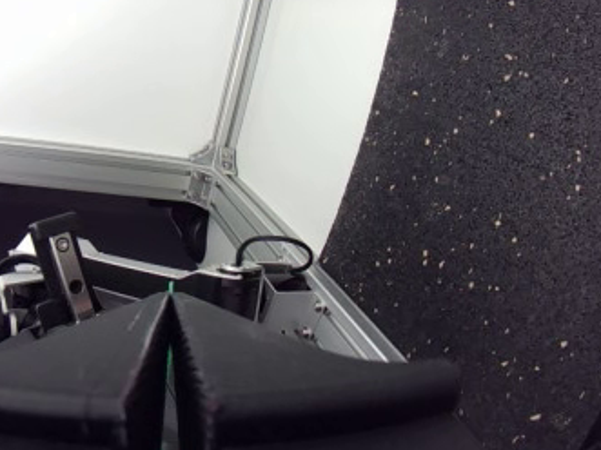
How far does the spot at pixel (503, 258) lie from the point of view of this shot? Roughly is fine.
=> 32 centimetres
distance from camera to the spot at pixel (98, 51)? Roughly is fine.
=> 61 centimetres
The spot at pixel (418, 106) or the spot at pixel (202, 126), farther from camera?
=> the spot at pixel (202, 126)
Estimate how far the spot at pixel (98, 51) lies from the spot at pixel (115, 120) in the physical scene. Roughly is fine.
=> 13 centimetres
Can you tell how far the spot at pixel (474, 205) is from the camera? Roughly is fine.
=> 35 centimetres
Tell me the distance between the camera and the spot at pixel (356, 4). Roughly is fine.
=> 49 centimetres
